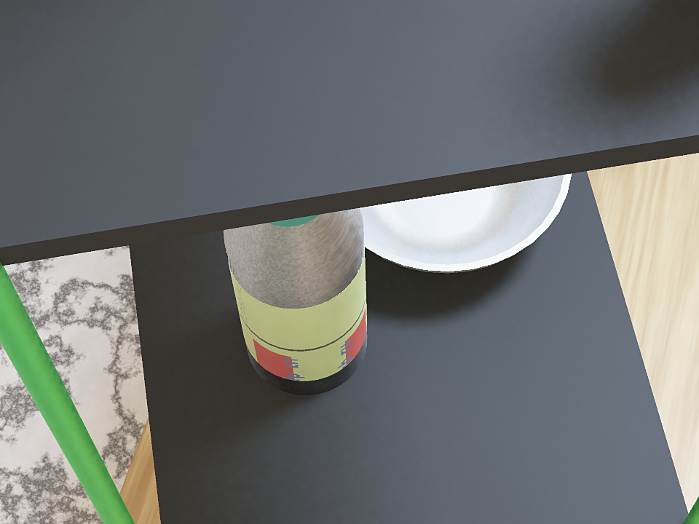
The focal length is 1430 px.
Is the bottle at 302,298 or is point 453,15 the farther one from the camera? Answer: Probably the bottle at 302,298.
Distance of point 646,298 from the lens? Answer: Estimated at 94.4 centimetres.
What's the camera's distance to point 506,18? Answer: It's 30.9 centimetres away.
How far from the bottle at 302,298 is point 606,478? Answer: ~15.1 centimetres
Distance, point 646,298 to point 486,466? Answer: Straight line: 40.2 centimetres.
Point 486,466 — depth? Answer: The camera is 57.3 centimetres from point 486,466.
